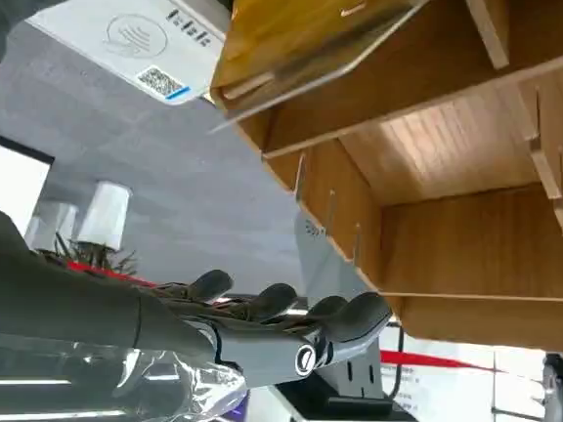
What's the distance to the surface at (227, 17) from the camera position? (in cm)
19.3
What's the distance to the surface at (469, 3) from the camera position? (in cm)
10.8
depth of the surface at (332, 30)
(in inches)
5.2
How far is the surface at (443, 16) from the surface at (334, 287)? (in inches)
41.7
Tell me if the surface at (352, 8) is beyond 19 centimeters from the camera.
No
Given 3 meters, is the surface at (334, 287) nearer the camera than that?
Yes
